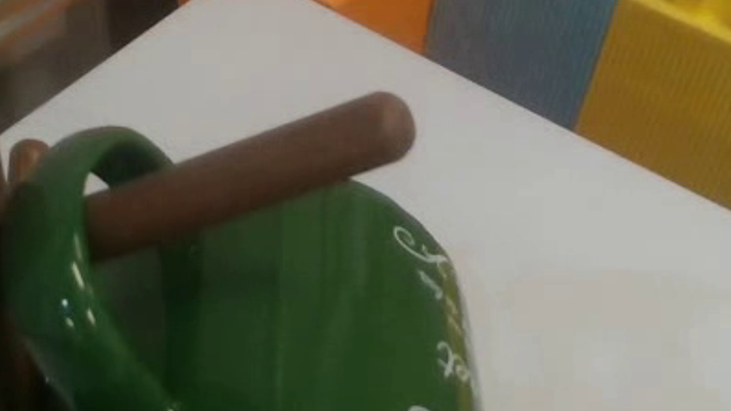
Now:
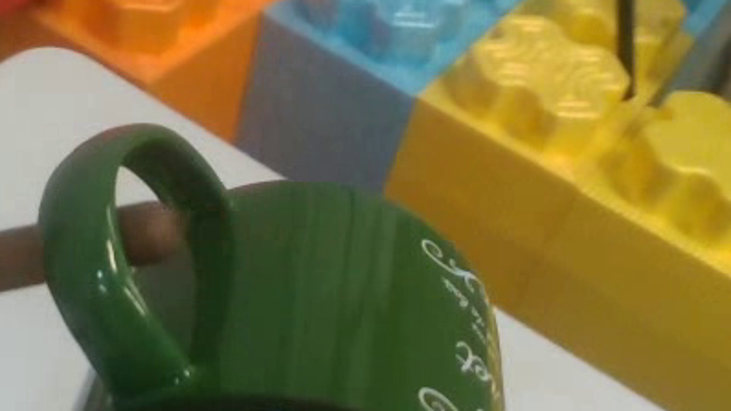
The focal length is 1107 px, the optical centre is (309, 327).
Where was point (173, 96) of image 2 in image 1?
[363, 16]
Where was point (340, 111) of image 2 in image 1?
[534, 17]
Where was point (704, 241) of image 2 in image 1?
out of view
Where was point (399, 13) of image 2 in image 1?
out of view
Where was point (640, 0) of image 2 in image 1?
out of view
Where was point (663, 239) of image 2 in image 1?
out of view
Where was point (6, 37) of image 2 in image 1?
out of view
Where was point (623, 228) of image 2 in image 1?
out of view
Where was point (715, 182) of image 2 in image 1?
out of view
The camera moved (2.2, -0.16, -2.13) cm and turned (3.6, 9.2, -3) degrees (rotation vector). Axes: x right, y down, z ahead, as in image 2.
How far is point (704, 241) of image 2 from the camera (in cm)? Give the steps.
Same point in image 1: out of view, so can't triangulate
Depth by eye ≈ 103.0 cm
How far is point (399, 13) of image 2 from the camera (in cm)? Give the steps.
Same point in image 1: out of view, so can't triangulate
Depth by eye ≈ 109.3 cm
